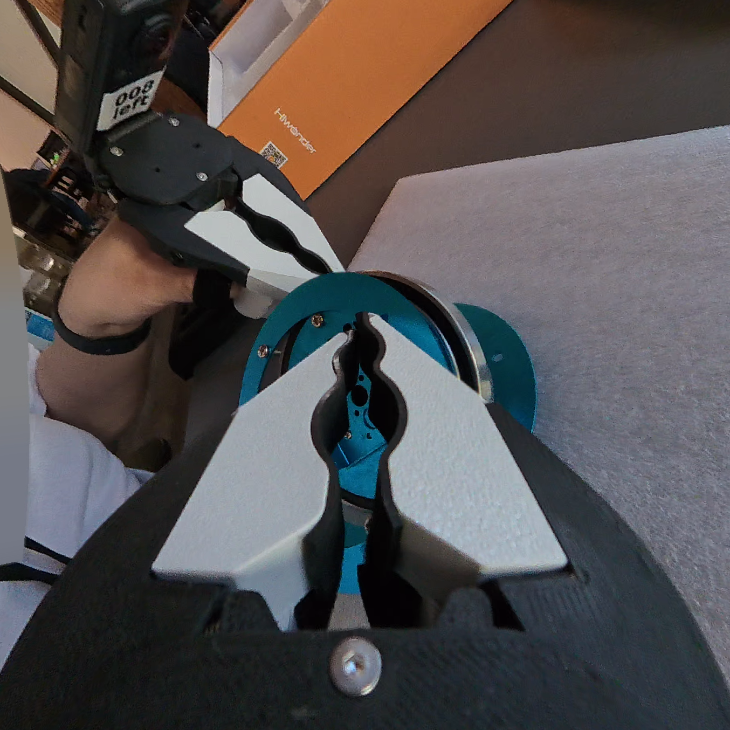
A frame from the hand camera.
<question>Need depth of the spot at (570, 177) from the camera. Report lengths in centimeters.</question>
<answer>19.8 cm, roughly.</answer>
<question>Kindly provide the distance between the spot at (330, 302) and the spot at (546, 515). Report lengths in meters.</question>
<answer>That's roughly 0.119 m.</answer>
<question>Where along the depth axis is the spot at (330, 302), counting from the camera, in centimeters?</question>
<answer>It's about 17.1 cm away.</answer>
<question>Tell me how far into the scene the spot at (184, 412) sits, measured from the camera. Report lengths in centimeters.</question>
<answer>I'd say 39.5 cm.</answer>
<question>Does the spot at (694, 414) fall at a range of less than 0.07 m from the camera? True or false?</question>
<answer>false</answer>
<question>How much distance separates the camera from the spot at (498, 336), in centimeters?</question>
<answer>Estimated at 16.3 cm.</answer>
